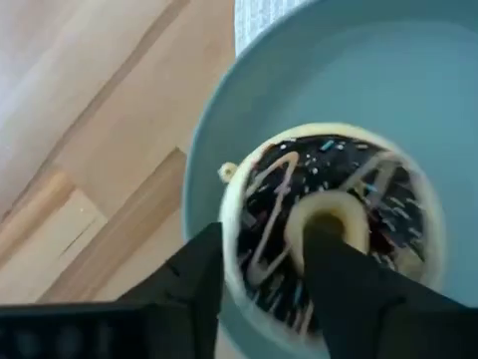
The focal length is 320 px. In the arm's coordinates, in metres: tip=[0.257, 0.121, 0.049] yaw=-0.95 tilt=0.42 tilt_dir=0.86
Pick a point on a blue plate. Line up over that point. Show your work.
Blue plate: pixel (474, 111)
Going straight down, the gripper lands at: (267, 238)
Offset right in the image ≈ 0.088 m
Offset up in the image ≈ 0.051 m
Image right, in the arm's axes = (cos(yaw), sin(yaw)) = (cos(-0.95), sin(-0.95)) = (0.582, -0.813)
Image up, in the arm's axes = (-sin(yaw), cos(yaw)) = (0.813, 0.582)
Move = offset right · image right + offset up · image up = 0.088 · (0.582, -0.813) + 0.051 · (0.813, 0.582) = (0.093, -0.042) m
Target = tip + move = (0.257, 0.121) + (0.093, -0.042) = (0.350, 0.079) m
Distance to move = √(0.093² + (-0.042)²) = 0.102 m
Already lined up (within 0.02 m)? 0.102 ≥ 0.02, so no
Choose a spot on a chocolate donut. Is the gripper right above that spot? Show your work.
Chocolate donut: pixel (330, 224)
Going straight down, the gripper lands at: (267, 238)
Offset right in the image ≈ 0.021 m
Offset up in the image ≈ 0.005 m
Image right, in the arm's axes = (cos(yaw), sin(yaw)) = (cos(-0.95), sin(-0.95)) = (0.582, -0.813)
Image up, in the arm's axes = (-sin(yaw), cos(yaw)) = (0.813, 0.582)
Move = offset right · image right + offset up · image up = 0.021 · (0.582, -0.813) + 0.005 · (0.813, 0.582) = (0.016, -0.014) m
Target = tip + move = (0.257, 0.121) + (0.016, -0.014) = (0.273, 0.107) m
Distance to move = √(0.016² + (-0.014)²) = 0.021 m
Lined up (within 0.02 m)? 0.021 ≥ 0.02, so no
